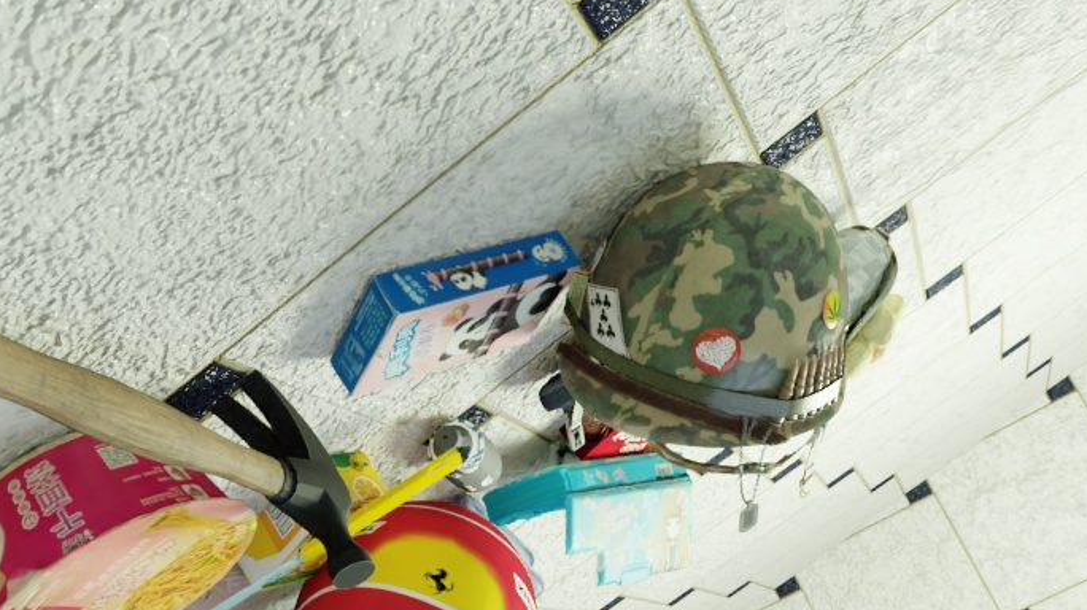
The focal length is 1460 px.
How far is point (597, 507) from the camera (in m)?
1.292
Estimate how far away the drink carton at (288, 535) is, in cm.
108.6
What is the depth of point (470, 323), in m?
0.912
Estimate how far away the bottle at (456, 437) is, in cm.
114.5
